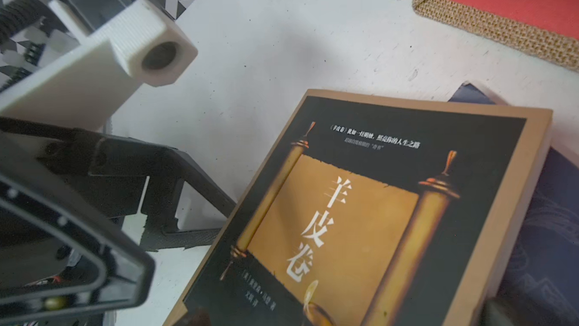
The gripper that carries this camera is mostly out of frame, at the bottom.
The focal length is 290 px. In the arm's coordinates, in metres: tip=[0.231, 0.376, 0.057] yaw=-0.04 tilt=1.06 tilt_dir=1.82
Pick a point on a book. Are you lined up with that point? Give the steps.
Book: at (350, 271)
Going straight down, the gripper lands at: (341, 321)
Error right in the picture ≈ 0.003 m
Error up in the picture ≈ 0.016 m
Picture right, in the arm's axes = (cos(yaw), sin(yaw)) = (cos(-0.04), sin(-0.04)) = (0.999, -0.040)
Picture up, in the arm's axes = (-sin(yaw), cos(yaw)) = (0.040, 0.999)
Move = error right × picture right + error up × picture up = 0.003 × (0.999, -0.040) + 0.016 × (0.040, 0.999) = (0.004, 0.016) m
Target = tip + move = (0.231, 0.376) + (0.004, 0.016) = (0.235, 0.392) m
Distance to move = √(0.004² + 0.016²) = 0.016 m
Lined up (within 0.02 m)? 0.016 < 0.02, so yes
